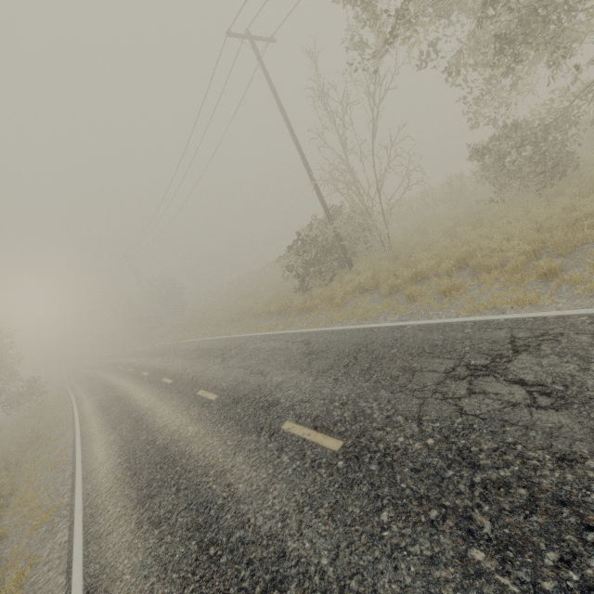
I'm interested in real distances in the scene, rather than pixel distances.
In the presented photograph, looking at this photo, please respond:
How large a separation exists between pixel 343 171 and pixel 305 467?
37.9 ft

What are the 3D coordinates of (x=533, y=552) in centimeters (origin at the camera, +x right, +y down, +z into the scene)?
(182, 197, 229)

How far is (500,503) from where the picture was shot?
2682 mm

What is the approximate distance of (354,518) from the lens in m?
3.23

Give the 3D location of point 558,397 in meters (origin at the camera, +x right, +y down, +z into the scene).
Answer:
(2.96, 1.14, 3.36)

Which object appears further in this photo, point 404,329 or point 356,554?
point 404,329

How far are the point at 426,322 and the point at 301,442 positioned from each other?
379 centimetres

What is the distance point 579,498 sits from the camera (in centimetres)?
244

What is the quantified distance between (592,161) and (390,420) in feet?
46.4

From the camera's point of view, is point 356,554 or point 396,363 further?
point 396,363

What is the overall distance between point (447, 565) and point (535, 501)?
37.0 inches

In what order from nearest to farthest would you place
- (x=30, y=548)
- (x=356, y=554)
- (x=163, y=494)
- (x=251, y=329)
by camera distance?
(x=356, y=554) → (x=163, y=494) → (x=30, y=548) → (x=251, y=329)

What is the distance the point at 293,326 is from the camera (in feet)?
39.1

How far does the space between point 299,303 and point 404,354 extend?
7.80 m

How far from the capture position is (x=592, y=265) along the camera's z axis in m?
5.60

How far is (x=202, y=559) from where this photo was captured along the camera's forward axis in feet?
12.3

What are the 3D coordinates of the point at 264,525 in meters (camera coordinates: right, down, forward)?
(-0.41, 2.87, 3.73)

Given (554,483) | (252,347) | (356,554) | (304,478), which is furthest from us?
(252,347)

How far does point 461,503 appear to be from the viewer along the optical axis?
284 centimetres

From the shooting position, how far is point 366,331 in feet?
25.2

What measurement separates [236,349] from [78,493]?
624 centimetres

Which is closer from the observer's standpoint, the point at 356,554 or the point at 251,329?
the point at 356,554

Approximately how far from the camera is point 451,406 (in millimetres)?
3971
